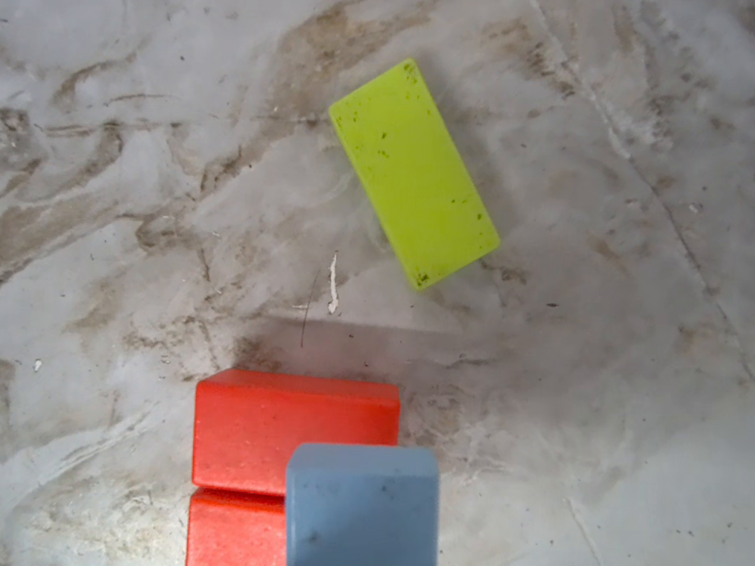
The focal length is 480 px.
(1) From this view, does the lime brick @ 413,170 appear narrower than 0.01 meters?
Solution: No.
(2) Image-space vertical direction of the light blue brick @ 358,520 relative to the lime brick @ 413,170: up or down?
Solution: Down.
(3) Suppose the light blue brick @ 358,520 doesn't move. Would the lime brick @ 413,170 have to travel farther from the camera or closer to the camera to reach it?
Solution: Closer.
